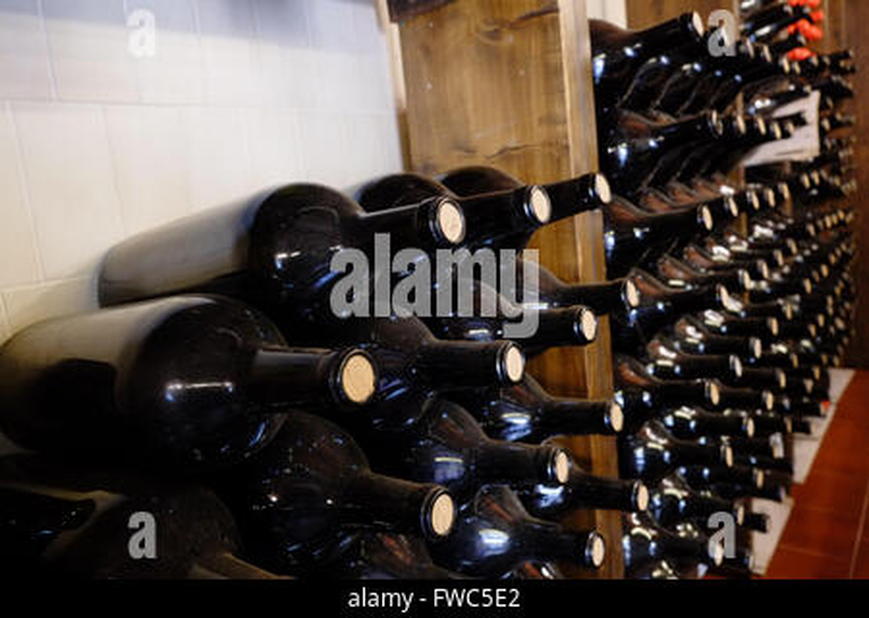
closer one (the dark glass wine bottle near x=273, y=248, the wall tile near x=68, y=184): The dark glass wine bottle.
dist the wine bottle neck near x=311, y=379 to the dark glass wine bottle near x=273, y=248: 0.134 m.
the wall tile near x=68, y=184 len: 0.133 m.
